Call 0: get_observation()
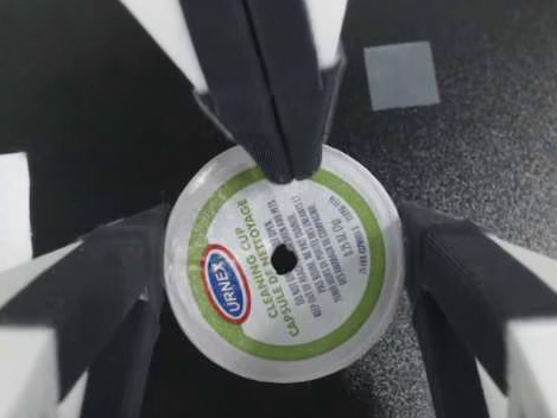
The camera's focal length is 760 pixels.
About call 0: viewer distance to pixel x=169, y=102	0.192 m
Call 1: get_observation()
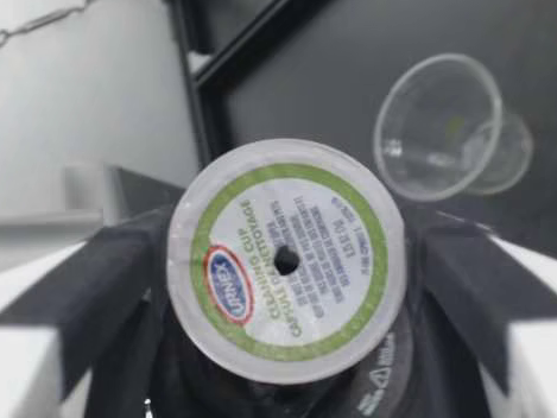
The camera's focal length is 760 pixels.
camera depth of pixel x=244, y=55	0.716 m
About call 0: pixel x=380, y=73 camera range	0.194 m
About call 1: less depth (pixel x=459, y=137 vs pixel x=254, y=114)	pixel x=459, y=137
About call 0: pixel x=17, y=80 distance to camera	0.193 m
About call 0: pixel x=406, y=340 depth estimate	0.182 m
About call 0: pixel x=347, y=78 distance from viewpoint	0.194 m
